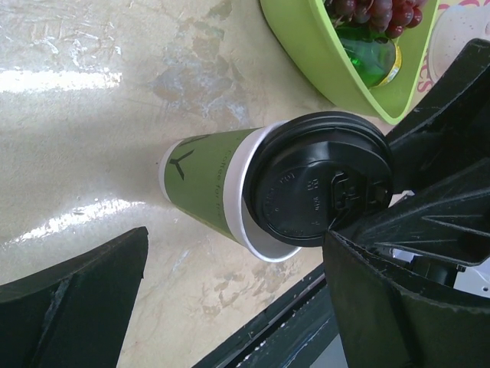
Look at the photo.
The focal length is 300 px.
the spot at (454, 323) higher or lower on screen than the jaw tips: lower
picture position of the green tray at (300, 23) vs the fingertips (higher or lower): higher
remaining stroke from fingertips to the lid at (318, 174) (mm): 28
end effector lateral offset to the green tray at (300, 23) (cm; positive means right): 5.4
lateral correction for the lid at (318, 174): right
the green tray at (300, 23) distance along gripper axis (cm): 20.1
